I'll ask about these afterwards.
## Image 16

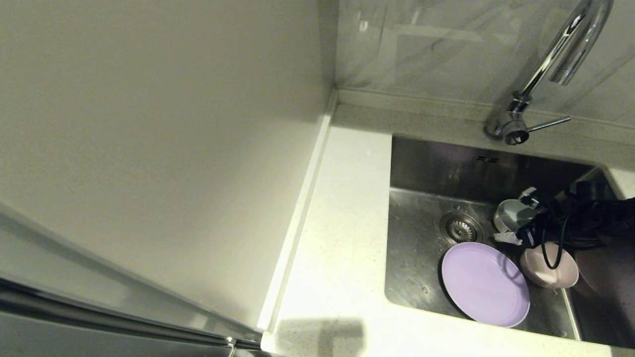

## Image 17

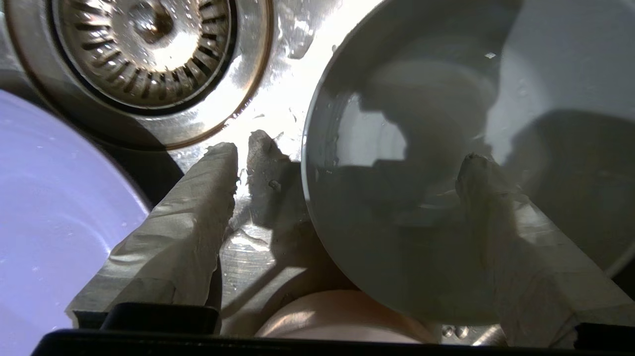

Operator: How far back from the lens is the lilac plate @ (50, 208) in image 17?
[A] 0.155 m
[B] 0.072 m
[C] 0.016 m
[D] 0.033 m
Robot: A
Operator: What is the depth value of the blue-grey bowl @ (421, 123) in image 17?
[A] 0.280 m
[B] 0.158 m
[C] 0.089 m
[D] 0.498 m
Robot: B
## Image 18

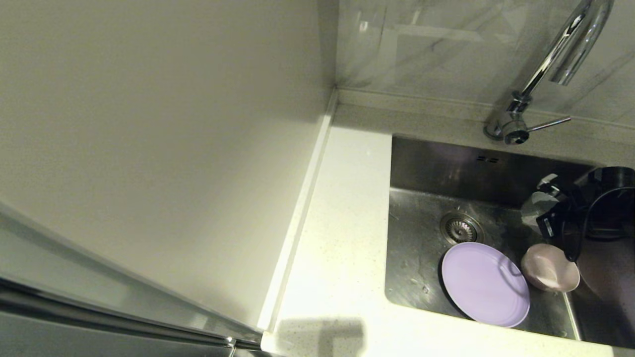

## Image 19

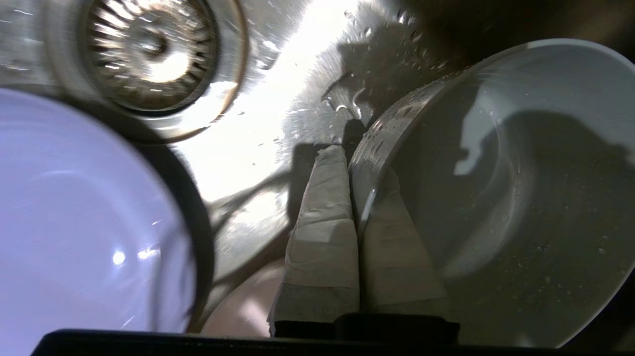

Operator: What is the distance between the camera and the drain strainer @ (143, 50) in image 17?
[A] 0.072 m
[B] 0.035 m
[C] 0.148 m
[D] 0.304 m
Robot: C
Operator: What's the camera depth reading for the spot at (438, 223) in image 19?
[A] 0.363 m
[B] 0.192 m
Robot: B
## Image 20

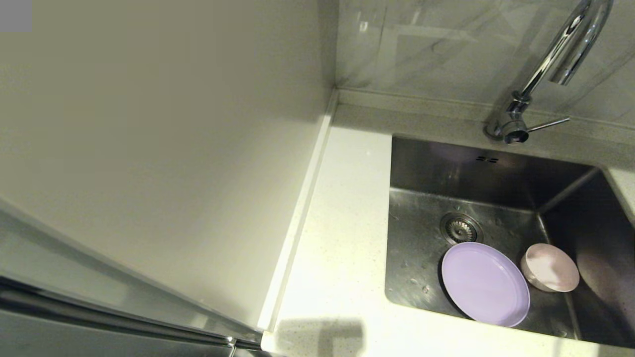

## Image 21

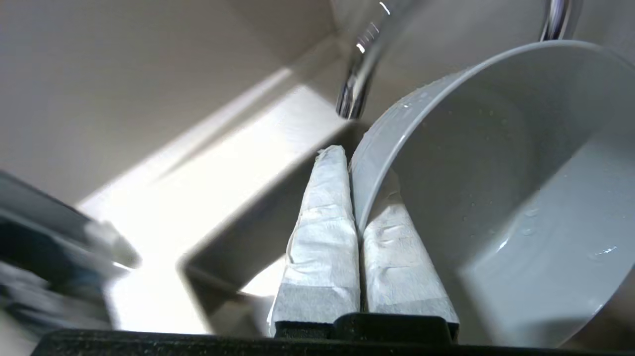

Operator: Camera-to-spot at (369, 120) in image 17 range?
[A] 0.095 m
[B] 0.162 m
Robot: B
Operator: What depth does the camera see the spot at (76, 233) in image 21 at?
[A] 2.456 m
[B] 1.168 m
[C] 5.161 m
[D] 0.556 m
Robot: D
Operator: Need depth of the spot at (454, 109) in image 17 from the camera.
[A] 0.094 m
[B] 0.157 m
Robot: B
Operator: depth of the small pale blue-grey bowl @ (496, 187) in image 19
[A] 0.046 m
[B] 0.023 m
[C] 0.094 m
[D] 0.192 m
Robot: D
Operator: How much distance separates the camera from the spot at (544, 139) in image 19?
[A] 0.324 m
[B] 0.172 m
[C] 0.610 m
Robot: B
